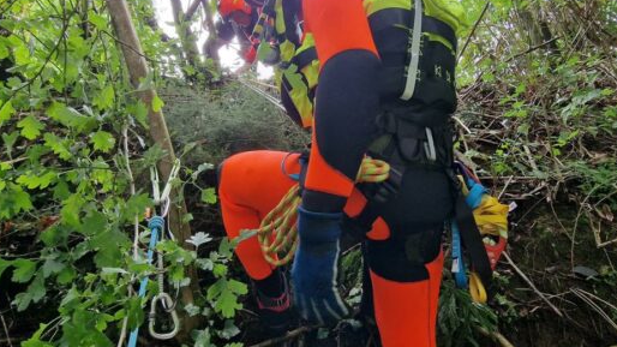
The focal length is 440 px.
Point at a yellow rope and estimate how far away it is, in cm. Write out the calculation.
Pixel: (287, 215)
Endpoints: (261, 245), (383, 161)
Size in the image = sqrt((383 - 261)^2 + (245 - 161)^2) = 148 px
Actual size: about 42.1 cm
Distance from the camera = focal length * actual size / size in the image = 440 * 42.1 / 148 = 125.2 cm
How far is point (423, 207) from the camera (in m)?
1.19
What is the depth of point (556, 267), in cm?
163.1
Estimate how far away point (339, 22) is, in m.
1.10
